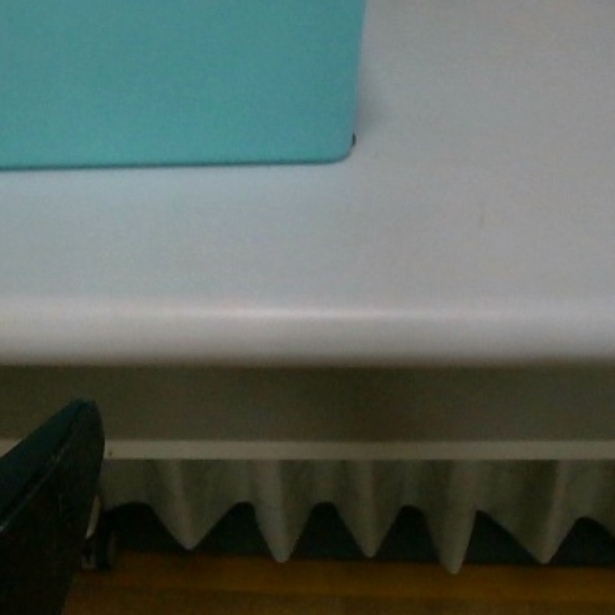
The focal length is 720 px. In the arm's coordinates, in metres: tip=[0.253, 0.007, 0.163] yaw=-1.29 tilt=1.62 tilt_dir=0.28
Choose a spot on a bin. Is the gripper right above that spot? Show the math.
Bin: at (84, 26)
Where the gripper would land: below the image
Error right in the image: about -0.104 m
Error up in the image: about 0.230 m
Image right, in the arm's axes = (cos(yaw), sin(yaw)) = (cos(-1.29), sin(-1.29)) = (0.277, -0.961)
Image up, in the arm's axes = (-sin(yaw), cos(yaw)) = (0.961, 0.277)
Move = error right * image right + error up * image up = -0.104 * (0.277, -0.961) + 0.230 * (0.961, 0.277) = (0.192, 0.164) m
Goal = tip + move = (0.253, 0.007) + (0.192, 0.164) = (0.445, 0.171) m
Length of the move = sqrt(0.192^2 + 0.164^2) = 0.253 m
Lined up (within 0.02 m)? 0.253 >= 0.02, so no
